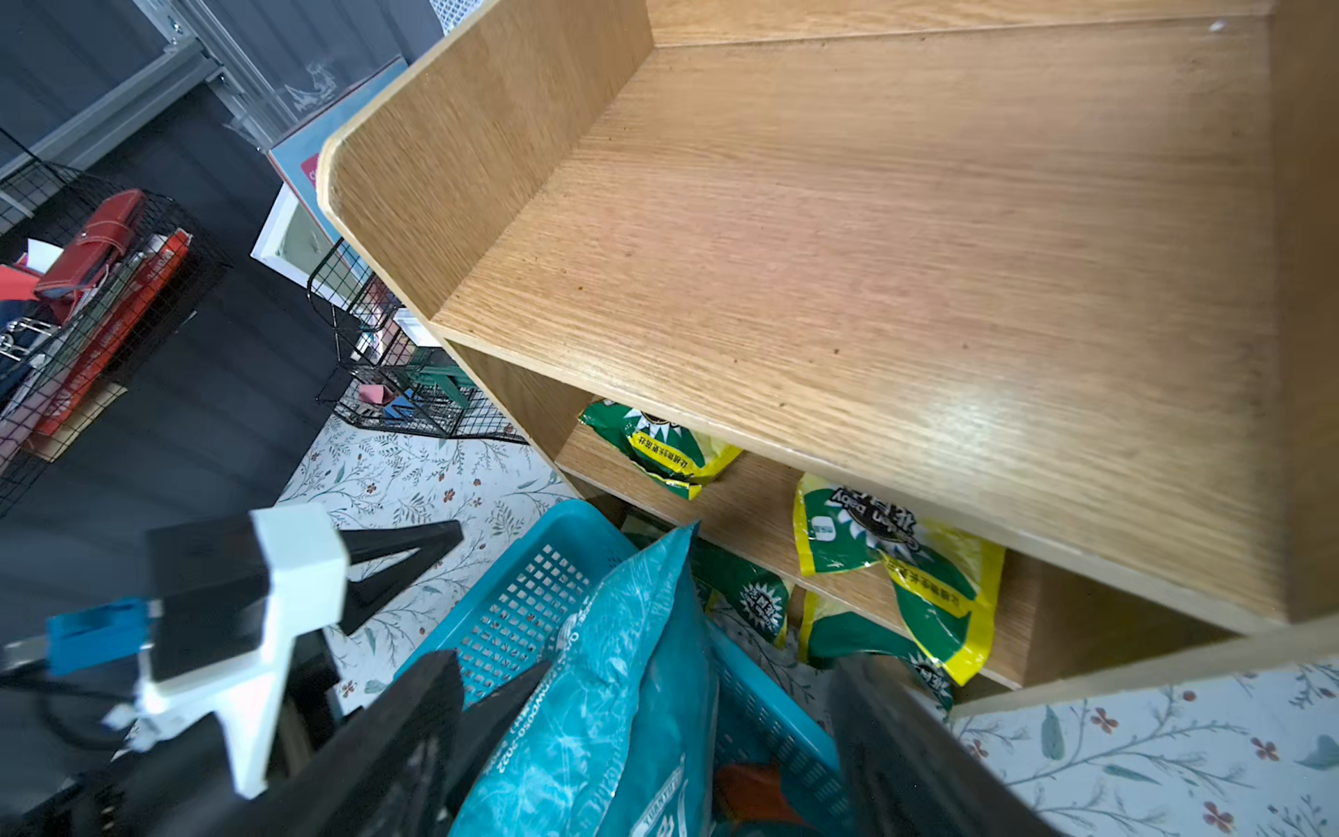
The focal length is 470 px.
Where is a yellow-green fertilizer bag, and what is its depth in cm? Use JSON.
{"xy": [681, 457], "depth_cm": 29.5}
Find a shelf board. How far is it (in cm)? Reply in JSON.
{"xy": [913, 259], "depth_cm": 17.8}
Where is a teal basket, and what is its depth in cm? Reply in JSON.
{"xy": [546, 573], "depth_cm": 42.3}
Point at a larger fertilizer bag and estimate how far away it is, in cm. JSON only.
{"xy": [602, 757], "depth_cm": 15.7}
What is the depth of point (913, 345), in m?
0.16
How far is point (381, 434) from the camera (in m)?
0.67
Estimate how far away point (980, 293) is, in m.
0.16
